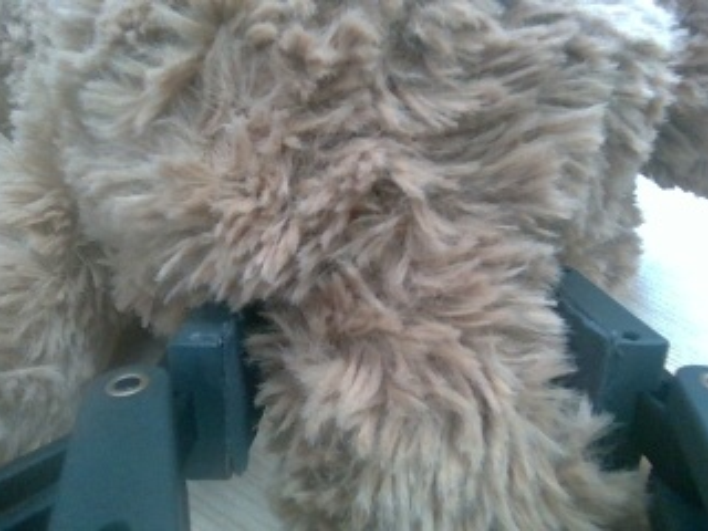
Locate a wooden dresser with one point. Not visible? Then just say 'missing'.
missing
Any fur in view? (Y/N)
Y
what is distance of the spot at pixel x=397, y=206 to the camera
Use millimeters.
73 millimetres
